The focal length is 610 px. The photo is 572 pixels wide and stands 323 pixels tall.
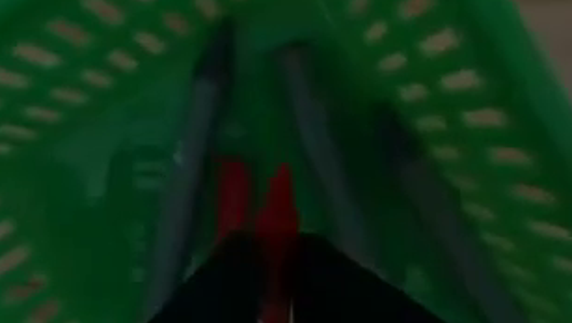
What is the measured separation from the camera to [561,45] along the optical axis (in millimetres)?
140

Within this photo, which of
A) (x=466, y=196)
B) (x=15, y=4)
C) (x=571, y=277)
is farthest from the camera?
(x=466, y=196)

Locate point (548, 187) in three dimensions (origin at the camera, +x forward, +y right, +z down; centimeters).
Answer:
(9.3, 3.9, 0.4)

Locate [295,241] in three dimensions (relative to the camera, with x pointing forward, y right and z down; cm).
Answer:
(10.3, 0.1, 1.4)

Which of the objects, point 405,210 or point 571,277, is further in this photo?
point 405,210

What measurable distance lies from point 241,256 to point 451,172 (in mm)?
55

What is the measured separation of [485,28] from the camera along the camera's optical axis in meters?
0.084

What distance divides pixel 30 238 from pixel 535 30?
0.126 metres

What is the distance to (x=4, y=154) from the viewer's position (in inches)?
5.13

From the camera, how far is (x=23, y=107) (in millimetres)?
116

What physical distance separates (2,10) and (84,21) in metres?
0.017

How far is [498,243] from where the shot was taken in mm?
127

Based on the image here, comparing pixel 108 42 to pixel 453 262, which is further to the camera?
pixel 453 262

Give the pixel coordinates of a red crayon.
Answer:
(269, 308)

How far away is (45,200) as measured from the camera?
0.464 ft

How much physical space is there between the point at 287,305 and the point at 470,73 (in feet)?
0.154

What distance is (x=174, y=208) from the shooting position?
0.449 ft

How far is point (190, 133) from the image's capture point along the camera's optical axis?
0.135 meters
